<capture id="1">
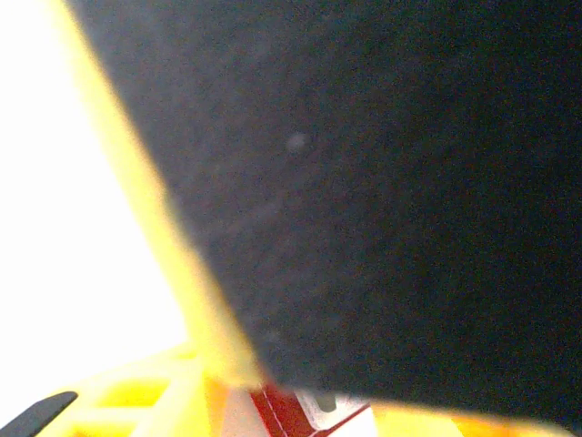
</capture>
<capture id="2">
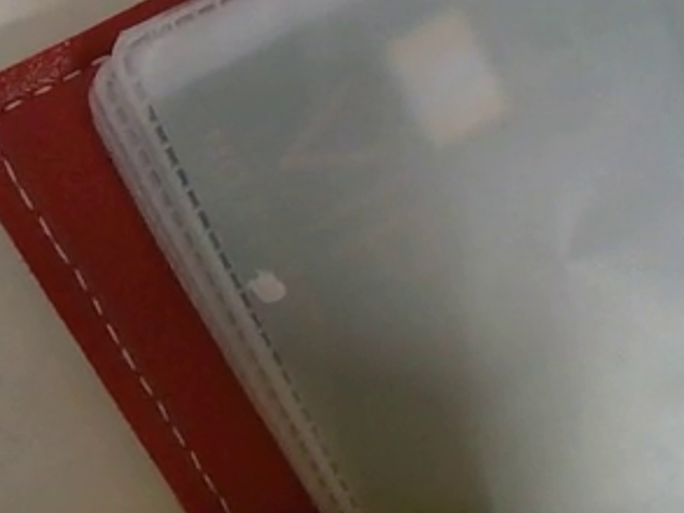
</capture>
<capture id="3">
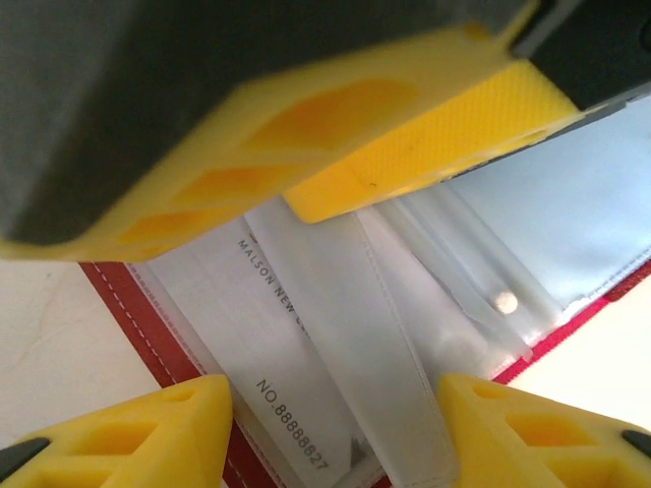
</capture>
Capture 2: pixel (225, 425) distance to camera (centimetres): 9.6
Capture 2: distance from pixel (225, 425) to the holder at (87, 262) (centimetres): 2.2
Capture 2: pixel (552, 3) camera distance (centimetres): 9.5
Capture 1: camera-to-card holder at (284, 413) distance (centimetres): 9.8
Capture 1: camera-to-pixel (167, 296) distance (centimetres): 9.7
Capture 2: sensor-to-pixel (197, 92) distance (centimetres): 8.8
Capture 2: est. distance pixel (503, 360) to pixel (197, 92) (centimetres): 4.1
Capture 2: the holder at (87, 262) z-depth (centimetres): 9.3
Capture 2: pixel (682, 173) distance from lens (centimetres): 9.9
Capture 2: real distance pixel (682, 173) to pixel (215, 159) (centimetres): 5.1
